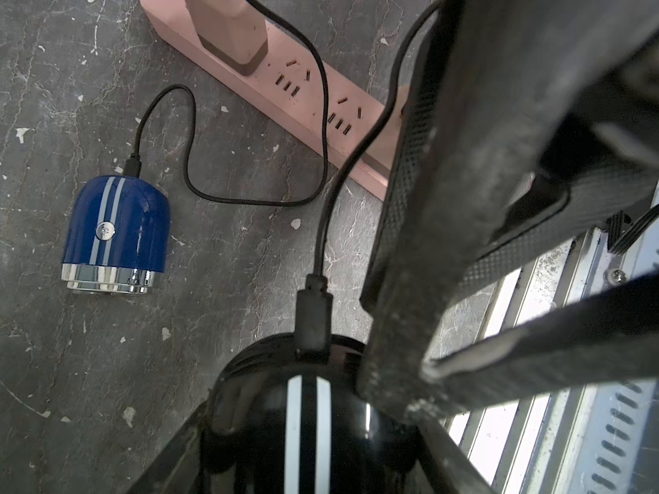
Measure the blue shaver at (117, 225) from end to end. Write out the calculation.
True size ≈ 6.6 cm
Opposite edges: (110, 292), (124, 175)
Size in pixels = sqrt((124 - 110)^2 + (292 - 175)^2) = 118 px
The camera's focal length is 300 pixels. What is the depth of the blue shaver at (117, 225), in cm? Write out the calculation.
Depth = focal length * true size / size in pixels = 300 * 6.6 / 118 = 16.8 cm
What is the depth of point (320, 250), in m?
0.100
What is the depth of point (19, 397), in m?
0.185
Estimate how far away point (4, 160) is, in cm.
20.4
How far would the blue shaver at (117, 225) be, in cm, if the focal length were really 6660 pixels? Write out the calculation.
Depth = focal length * true size / size in pixels = 6660 * 6.6 / 118 = 372.5 cm
